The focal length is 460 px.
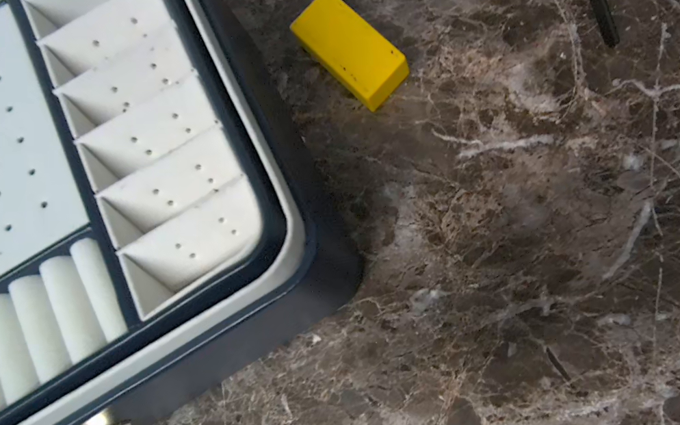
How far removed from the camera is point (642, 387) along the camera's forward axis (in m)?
0.169

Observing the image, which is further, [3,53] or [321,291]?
[3,53]

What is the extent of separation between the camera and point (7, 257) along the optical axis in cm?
19.8

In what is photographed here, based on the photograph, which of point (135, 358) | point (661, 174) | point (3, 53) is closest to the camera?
point (135, 358)

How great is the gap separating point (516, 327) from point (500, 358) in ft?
0.050

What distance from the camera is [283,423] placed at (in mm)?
219

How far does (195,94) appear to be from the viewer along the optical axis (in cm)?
19.1

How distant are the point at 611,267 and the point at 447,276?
0.253 feet

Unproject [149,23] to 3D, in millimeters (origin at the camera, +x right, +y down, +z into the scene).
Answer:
(-69, -66, 210)

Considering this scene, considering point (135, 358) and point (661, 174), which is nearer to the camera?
point (135, 358)

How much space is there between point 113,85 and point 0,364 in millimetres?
100

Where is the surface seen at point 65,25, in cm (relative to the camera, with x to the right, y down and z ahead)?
(-10.4, -6.7, 22.6)

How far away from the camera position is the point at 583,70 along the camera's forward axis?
0.217 metres

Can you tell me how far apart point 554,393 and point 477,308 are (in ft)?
0.162

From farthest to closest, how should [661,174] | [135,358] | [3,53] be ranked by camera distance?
[3,53]
[661,174]
[135,358]

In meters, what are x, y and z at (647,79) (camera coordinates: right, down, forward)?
(0.152, -0.063, 0.205)

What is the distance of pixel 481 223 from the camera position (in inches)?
8.40

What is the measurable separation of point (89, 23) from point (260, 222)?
10.7 cm

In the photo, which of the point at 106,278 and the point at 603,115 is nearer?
the point at 106,278

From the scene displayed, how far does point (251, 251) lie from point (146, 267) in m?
0.039

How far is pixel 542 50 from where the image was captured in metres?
0.226

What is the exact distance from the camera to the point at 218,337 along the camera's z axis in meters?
0.168

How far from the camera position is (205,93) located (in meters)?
0.189
